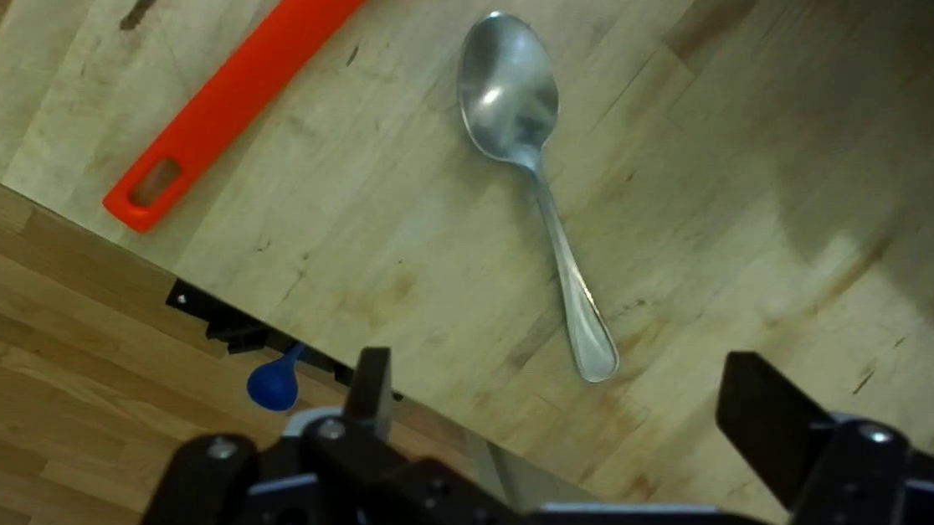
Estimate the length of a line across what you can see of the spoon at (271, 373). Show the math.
True size ≈ 6.8 cm
Edges: (253, 371), (296, 378)
Apparent size = sqrt((296 - 253)^2 + (378 - 371)^2) = 44 px
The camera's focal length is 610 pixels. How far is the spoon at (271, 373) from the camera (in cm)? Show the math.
Distance = focal length * true size / apparent size = 610 * 6.8 / 44 = 94.3 cm
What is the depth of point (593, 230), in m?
0.296
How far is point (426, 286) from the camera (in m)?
0.294
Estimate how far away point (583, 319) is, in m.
0.312
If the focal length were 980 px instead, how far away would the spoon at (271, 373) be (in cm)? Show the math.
Distance = focal length * true size / apparent size = 980 * 6.8 / 44 = 151.5 cm
